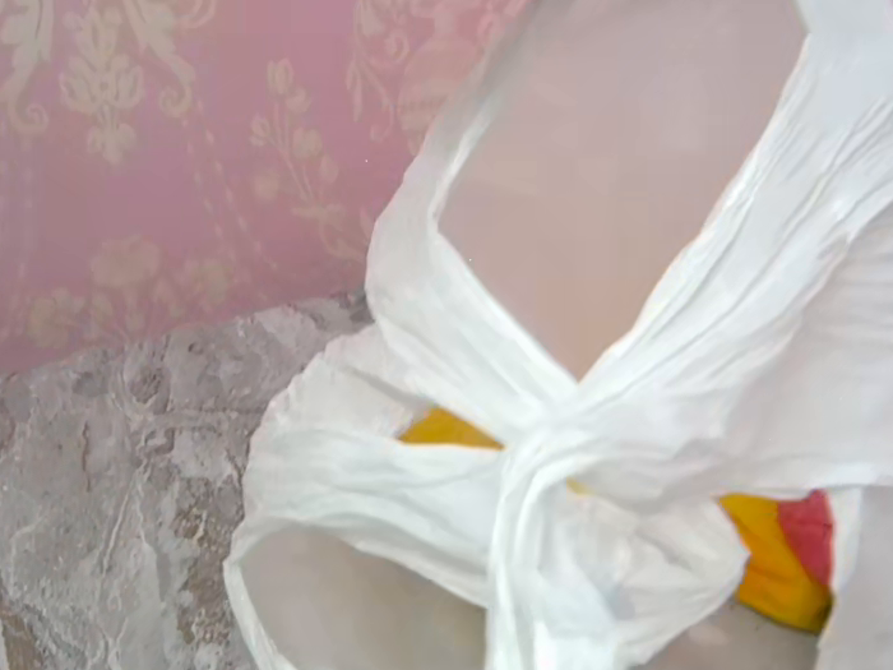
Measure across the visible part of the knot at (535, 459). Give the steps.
Physical size ≈ 2.2 cm
Endpoints: (501, 473), (599, 435)
Size in pixels = √((599 − 501)² + (473 − 435)²) = 105 px
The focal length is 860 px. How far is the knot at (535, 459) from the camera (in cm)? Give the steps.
Distance = focal length × physical size / size in pixels = 860 × 2.2 / 105 = 18.0 cm
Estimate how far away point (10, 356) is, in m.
0.64
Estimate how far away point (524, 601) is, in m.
0.18
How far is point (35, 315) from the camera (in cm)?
63.1
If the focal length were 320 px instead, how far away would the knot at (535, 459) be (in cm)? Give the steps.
Distance = focal length × physical size / size in pixels = 320 × 2.2 / 105 = 6.7 cm
